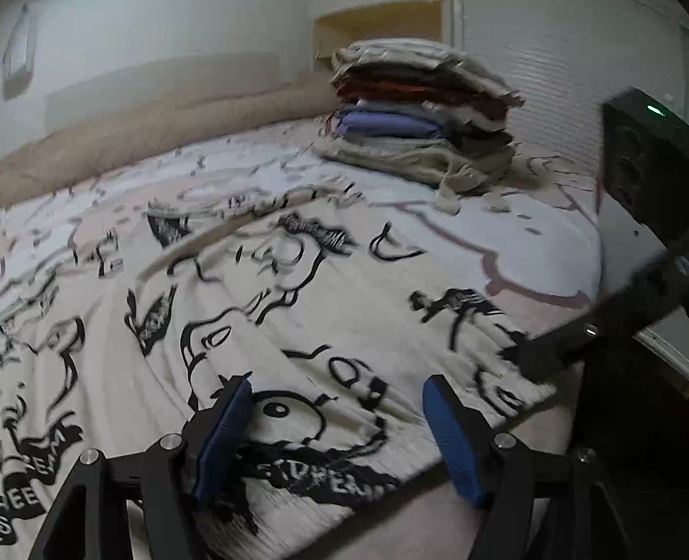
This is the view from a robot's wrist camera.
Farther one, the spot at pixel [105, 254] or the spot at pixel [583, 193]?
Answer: spot at pixel [583, 193]
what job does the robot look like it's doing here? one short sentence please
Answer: it looks like it's folding clothes on a bed.
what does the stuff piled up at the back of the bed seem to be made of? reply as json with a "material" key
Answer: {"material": "fabric"}
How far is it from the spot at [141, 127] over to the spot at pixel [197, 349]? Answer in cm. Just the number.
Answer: 102.2
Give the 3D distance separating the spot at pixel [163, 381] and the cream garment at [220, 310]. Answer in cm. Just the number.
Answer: 5.7
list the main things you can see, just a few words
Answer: printed cream garment, stack of folded clothes, patterned bedsheet, robot grippers
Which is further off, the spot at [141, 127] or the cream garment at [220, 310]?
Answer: spot at [141, 127]
